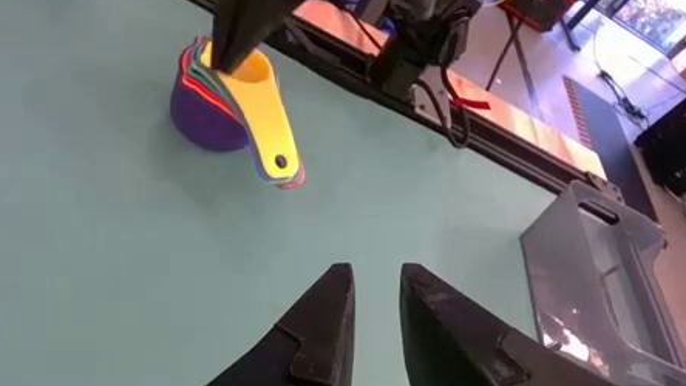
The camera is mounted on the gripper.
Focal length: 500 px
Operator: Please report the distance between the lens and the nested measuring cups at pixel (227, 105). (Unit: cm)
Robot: Close to 36.7 cm.
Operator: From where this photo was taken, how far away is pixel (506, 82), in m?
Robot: It's about 2.784 m away.
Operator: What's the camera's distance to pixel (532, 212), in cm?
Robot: I'd say 59.2 cm.
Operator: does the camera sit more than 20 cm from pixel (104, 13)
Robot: yes
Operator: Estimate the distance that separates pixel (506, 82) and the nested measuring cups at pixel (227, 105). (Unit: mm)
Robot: Roughly 2665 mm.
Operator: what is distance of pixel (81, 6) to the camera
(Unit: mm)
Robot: Estimated at 443 mm.
